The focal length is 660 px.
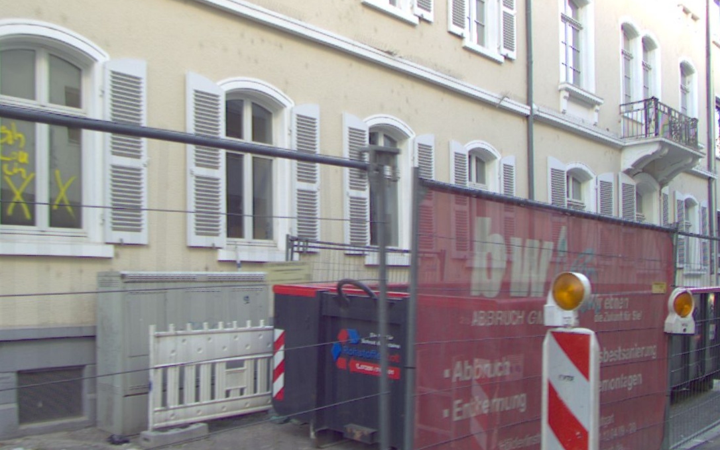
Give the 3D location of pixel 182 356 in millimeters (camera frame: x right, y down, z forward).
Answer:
(-1750, 1248, 6288)

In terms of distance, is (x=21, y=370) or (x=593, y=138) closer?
(x=21, y=370)

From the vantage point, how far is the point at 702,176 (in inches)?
905

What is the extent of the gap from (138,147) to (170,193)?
64cm

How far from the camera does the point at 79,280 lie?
6.52 metres

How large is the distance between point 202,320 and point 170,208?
4.68 feet

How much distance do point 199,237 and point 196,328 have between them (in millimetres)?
1544

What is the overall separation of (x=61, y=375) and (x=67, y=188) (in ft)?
6.36

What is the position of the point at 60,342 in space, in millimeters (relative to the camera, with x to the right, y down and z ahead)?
(-3023, 1146, 6226)

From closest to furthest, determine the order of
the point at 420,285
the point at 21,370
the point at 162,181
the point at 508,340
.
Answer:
1. the point at 420,285
2. the point at 508,340
3. the point at 21,370
4. the point at 162,181

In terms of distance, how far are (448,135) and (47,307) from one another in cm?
782

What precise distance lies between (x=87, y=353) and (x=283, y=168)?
376 centimetres

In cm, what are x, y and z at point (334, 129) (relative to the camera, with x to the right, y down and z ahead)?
(-40, -133, 977)

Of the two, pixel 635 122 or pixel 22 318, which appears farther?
pixel 635 122

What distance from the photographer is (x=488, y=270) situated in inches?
148

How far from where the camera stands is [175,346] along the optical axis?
6242mm

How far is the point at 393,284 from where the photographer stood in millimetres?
3063

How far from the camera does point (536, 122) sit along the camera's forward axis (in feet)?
47.8

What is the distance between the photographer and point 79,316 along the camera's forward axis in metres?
6.49

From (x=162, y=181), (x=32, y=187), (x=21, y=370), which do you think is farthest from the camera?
(x=162, y=181)

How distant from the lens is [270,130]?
9351 millimetres

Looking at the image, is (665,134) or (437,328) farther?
(665,134)

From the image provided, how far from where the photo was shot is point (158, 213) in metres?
7.36
